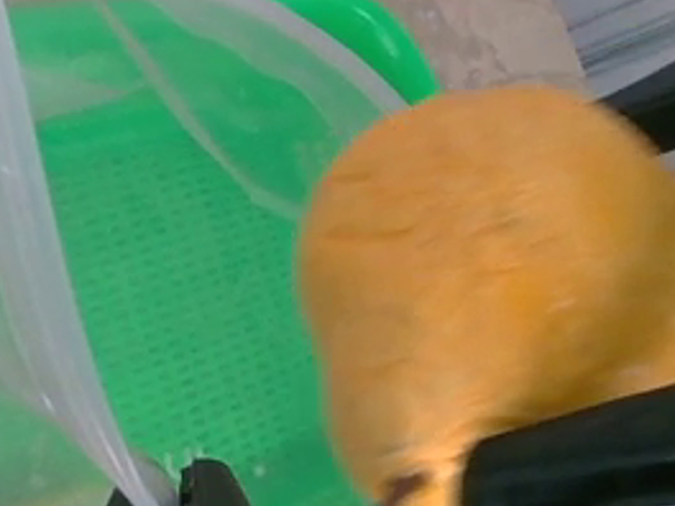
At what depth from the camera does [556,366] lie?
0.126 m

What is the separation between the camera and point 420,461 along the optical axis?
12.6 cm

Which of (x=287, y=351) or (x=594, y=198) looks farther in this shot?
(x=287, y=351)

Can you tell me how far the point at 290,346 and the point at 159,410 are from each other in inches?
3.52

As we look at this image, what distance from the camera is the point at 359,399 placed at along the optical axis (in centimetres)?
12.9

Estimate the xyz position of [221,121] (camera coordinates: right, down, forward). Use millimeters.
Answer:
(-60, -68, 513)

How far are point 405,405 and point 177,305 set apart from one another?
374mm

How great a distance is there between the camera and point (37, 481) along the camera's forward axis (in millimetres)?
414

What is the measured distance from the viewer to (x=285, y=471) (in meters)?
0.511

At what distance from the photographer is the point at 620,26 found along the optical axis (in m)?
0.831

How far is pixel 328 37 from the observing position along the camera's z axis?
47.4cm

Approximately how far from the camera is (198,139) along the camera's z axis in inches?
20.20

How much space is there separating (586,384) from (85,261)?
35.9cm

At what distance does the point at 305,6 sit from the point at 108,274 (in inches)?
6.22

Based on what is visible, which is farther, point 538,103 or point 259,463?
point 259,463

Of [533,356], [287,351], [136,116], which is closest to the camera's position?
[533,356]

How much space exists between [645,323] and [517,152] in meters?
0.026

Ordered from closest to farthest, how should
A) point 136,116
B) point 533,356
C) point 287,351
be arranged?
point 533,356 < point 136,116 < point 287,351

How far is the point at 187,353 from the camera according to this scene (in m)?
0.487

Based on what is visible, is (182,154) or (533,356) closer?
(533,356)

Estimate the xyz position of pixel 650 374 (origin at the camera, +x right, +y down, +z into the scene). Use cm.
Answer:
(3.8, 1.5, 13.3)

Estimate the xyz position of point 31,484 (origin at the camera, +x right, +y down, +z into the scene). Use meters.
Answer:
(-0.128, 0.097, 0.412)

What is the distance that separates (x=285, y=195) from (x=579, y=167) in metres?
0.421
